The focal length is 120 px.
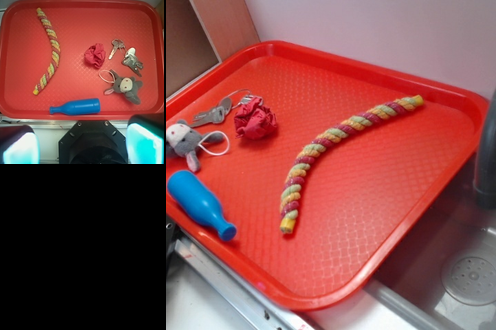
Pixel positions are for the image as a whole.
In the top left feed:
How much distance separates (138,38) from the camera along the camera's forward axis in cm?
29.8

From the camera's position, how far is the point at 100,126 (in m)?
0.256

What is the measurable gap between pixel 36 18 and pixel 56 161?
35.0cm

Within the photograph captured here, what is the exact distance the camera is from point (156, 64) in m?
0.291

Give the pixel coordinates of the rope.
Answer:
[55,51]

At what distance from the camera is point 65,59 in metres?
0.286

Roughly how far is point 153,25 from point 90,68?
8.16 inches

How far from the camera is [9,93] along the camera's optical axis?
0.901ft

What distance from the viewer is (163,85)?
0.276 m

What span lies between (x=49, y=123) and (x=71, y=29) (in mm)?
230

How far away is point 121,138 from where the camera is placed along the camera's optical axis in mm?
251

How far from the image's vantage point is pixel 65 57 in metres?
0.287

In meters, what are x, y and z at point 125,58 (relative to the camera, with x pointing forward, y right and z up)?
(0.287, 0.106, 0.058)

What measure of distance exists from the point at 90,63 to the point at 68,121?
14.3 cm

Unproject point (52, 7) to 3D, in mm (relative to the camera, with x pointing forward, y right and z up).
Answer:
(299, -76, 190)
